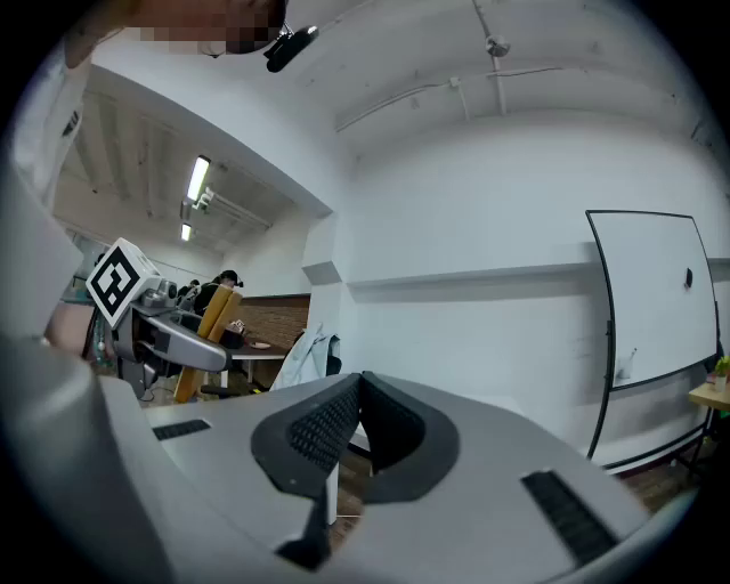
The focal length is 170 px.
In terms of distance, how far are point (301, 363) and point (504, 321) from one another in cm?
125.3

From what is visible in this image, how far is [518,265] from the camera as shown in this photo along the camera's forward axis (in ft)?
2.561

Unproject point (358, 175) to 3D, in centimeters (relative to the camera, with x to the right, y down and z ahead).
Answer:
(-9.1, -130.8, 177.8)

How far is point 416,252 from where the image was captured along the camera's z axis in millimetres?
1157

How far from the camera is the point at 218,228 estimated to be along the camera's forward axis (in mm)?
3523

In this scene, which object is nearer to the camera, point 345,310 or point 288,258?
point 345,310

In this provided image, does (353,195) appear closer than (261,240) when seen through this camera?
Yes

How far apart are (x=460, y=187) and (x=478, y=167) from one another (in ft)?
0.853

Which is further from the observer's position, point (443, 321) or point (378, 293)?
point (378, 293)

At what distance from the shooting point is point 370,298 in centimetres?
146.1

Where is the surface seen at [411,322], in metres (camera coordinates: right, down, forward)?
(0.323, 0.246, 1.216)

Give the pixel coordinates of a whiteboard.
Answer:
(656, 301)

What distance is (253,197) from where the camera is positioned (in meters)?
2.694

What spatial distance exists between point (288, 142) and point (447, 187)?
1.387m

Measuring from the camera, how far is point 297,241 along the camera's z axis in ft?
7.159

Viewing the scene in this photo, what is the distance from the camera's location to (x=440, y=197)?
3.792 ft

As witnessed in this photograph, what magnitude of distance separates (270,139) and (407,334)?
6.123ft

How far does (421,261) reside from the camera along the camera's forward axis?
3.674 ft
